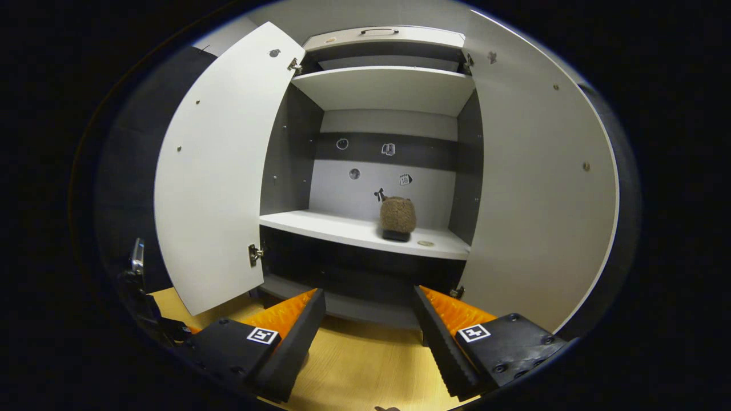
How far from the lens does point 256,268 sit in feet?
1.22

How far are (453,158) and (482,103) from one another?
0.956 ft

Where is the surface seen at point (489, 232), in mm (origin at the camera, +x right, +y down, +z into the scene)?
(193, 40, 237)

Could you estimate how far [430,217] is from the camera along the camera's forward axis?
1.835 ft

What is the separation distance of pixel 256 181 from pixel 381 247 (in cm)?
32.3

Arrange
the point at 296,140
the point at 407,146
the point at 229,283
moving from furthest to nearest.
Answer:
the point at 407,146
the point at 296,140
the point at 229,283

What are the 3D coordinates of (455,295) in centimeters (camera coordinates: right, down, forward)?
(17.1, 18.7, 28.5)

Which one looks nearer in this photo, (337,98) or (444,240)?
(444,240)

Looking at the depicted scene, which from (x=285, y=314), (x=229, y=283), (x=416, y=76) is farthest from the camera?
(x=416, y=76)

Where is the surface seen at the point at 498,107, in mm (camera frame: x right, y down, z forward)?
(214, -191, 188)

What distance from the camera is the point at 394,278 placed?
536 millimetres

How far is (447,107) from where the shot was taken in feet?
1.52

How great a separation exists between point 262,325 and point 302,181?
551mm

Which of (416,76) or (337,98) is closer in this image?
(416,76)

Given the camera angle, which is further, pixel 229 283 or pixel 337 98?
pixel 337 98

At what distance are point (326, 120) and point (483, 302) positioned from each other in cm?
75.0

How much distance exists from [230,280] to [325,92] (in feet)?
2.15

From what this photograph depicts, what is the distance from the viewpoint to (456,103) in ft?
1.38

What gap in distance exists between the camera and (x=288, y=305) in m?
0.10

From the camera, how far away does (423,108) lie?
0.51 m

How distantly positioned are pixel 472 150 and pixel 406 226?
11.10 inches

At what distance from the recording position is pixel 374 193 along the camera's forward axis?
0.59 meters

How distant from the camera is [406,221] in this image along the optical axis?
322 mm
